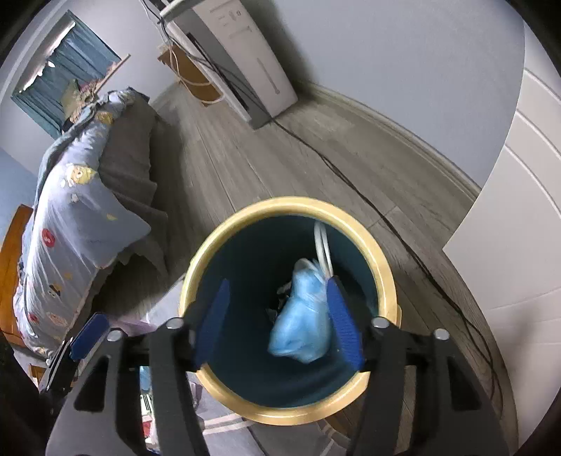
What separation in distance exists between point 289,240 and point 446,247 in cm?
32.6

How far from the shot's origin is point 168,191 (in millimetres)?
926

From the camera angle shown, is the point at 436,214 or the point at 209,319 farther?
the point at 436,214

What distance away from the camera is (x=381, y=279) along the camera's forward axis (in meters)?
0.174

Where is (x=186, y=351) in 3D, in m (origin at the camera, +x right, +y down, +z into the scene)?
(-0.033, 0.044, 0.064)

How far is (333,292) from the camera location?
0.107 m

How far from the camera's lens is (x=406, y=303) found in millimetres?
361

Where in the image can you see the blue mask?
(302,321)

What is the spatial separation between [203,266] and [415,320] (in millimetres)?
400

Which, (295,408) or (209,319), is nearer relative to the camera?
(209,319)

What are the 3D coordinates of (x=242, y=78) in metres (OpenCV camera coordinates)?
(-0.125, -0.534, 0.617)

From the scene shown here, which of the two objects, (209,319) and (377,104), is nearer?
(209,319)

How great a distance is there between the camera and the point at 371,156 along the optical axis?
53.1cm

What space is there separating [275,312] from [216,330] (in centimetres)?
32.9

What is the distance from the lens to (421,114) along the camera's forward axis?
0.340 m

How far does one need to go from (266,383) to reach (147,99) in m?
2.313

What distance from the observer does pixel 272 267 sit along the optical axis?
0.366 metres

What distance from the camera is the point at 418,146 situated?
1.367 feet
